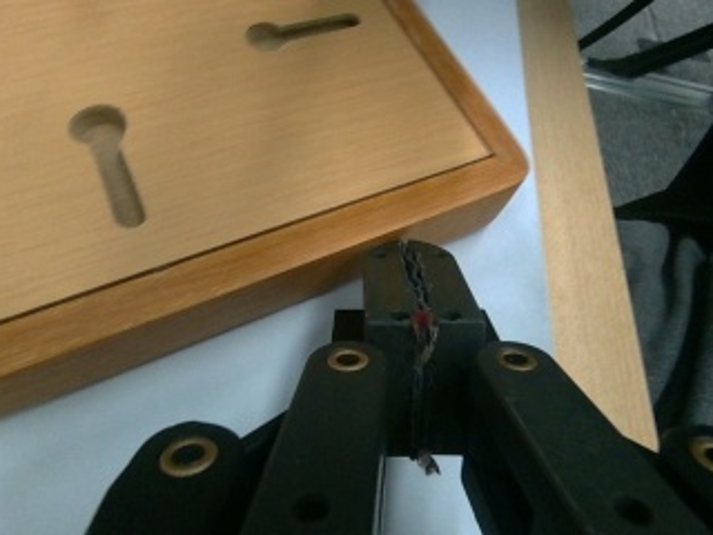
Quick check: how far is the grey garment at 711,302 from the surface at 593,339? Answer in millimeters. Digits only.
89
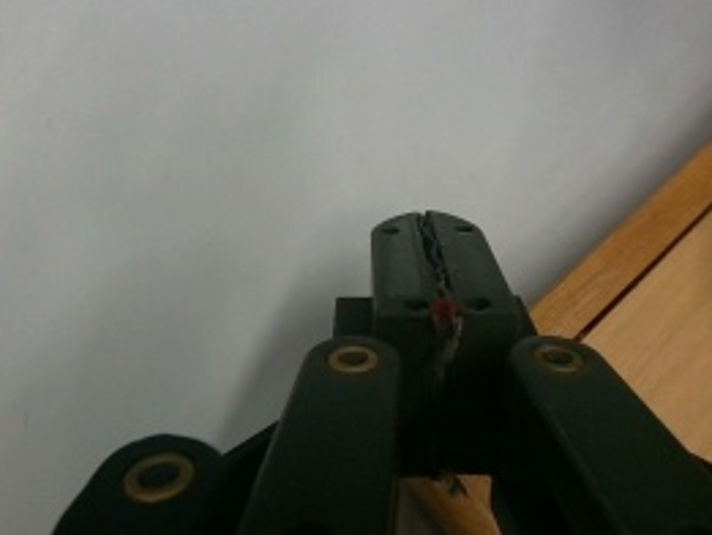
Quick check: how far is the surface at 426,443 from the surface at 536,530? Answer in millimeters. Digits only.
16
